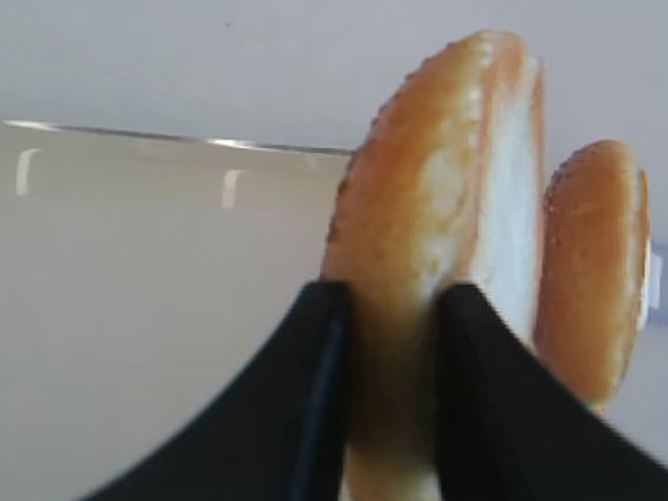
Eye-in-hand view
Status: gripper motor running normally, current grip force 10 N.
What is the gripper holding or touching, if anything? A bread bun
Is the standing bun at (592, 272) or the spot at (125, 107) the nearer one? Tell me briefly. The standing bun at (592, 272) is closer.
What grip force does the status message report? 10 N
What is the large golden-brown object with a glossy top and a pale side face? It is a bread bun.
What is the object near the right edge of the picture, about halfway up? It is a bread bun with a browned crust.
